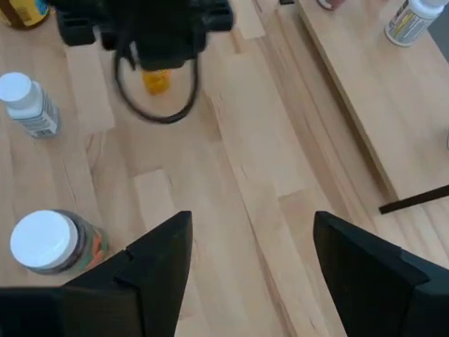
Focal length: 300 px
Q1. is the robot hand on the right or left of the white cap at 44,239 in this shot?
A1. right

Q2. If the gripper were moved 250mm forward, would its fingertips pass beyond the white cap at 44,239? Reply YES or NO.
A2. YES

